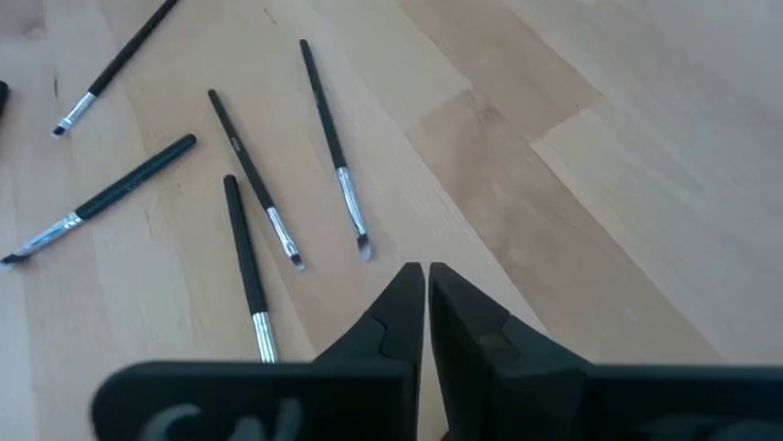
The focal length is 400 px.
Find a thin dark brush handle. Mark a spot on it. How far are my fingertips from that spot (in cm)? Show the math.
Where the fingertips would meet: pixel (430, 288), depth: about 10.9 cm
Thin dark brush handle: pixel (166, 157), depth: about 24.0 cm
Forward = object depth - fingertip depth = 24.0 - 10.9 = 13.1 cm
Right of the fingertips: about -14.8 cm
Down from the fingertips: about -5.7 cm
Total distance = sqrt(forward^2 + right^2 + down^2) = sqrt(13.1^2 + (-14.8)^2 + (-5.7)^2) = 20.6 cm
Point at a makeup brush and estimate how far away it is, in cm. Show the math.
Location: (93, 207)
Edge pixels: (6, 265), (195, 138)
Size in pixels = sqrt((195 - 6)^2 + (265 - 138)^2) = 228 px
True size: about 13.4 cm
Distance = focal length * true size / size in pixels = 400 * 13.4 / 228 = 23.5 cm
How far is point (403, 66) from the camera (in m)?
0.236
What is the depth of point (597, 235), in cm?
17.6
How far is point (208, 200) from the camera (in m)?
0.228
